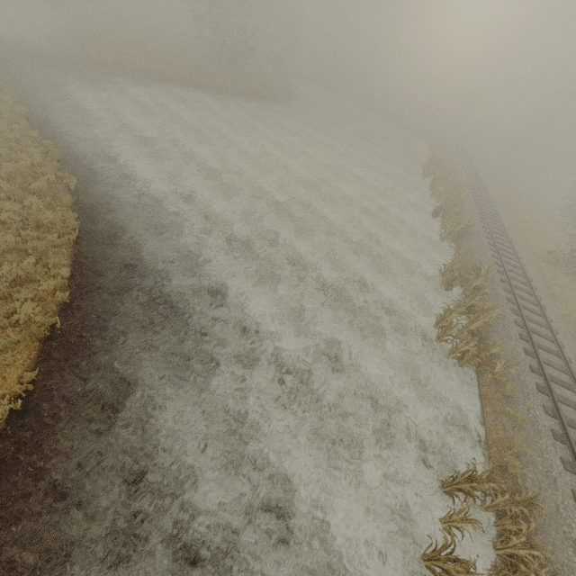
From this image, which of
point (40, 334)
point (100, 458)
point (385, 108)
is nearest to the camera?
point (100, 458)

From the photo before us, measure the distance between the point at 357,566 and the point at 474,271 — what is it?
15986mm

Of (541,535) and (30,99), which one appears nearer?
(541,535)

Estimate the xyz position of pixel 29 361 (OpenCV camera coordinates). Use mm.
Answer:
(-6815, 1932, 7586)

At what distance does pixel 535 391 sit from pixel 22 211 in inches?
831

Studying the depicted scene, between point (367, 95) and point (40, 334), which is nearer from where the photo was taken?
point (40, 334)

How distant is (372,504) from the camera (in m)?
7.74

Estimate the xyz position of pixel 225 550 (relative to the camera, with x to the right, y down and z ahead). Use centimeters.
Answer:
(-136, 569, 625)

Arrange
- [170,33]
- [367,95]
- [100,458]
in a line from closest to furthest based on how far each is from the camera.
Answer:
[100,458] < [170,33] < [367,95]

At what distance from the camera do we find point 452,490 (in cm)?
826

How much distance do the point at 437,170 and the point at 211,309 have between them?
31951mm

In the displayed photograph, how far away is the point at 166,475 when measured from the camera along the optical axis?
22.4 feet

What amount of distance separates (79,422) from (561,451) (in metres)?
14.6

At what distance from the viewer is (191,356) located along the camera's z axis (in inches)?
358

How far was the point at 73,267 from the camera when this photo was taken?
396 inches

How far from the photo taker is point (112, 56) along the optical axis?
28.7 metres

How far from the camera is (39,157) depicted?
12.9 m

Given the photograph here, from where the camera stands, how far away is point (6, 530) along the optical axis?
548cm
